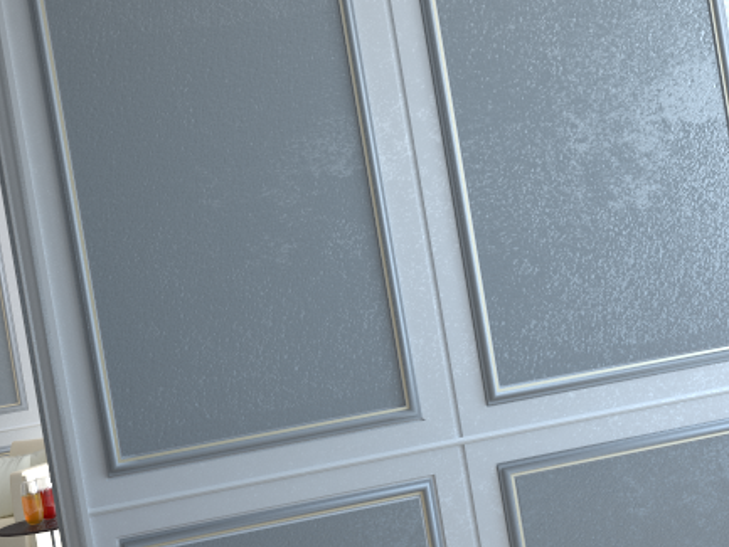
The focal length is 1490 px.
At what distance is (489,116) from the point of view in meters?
3.98

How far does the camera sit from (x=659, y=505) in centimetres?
404

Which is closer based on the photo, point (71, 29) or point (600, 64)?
point (71, 29)

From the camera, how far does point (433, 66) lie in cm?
395

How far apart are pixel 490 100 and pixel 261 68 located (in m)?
0.62

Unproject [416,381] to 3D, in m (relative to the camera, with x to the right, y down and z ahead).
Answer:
(0.14, 0.28, 3.92)

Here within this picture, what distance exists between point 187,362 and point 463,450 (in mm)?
765

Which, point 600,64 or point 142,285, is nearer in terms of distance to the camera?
point 142,285

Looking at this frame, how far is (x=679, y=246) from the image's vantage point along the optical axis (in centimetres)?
407

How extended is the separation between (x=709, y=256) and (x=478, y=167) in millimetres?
695

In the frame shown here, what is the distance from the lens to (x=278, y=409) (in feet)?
12.6

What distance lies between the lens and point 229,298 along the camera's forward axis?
12.6ft

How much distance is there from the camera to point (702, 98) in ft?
13.4

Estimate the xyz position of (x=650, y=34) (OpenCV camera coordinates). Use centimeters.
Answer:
(78, -65, 407)

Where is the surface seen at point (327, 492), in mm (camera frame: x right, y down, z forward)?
(-96, 568, 3869)

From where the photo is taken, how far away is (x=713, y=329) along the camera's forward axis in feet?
13.4

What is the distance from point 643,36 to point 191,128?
4.14ft

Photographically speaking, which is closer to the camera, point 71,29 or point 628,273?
point 71,29

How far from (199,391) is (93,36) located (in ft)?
3.08

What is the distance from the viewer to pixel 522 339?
13.1 feet

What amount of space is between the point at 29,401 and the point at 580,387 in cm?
397
